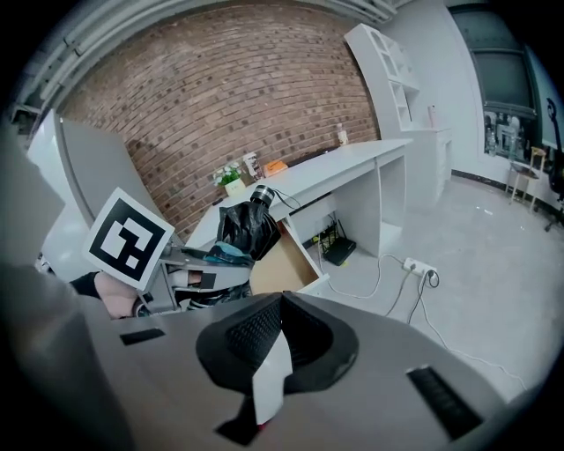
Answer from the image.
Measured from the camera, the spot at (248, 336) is 6.5 centimetres away.
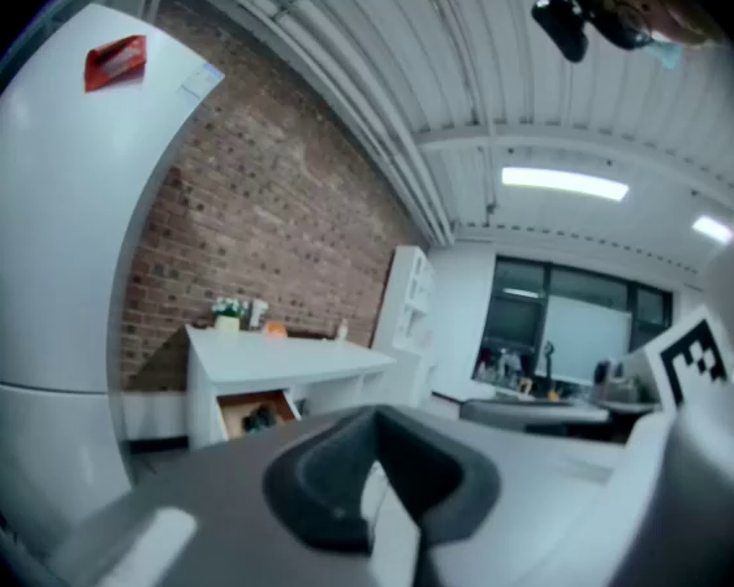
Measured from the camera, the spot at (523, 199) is 197.2 centimetres away.
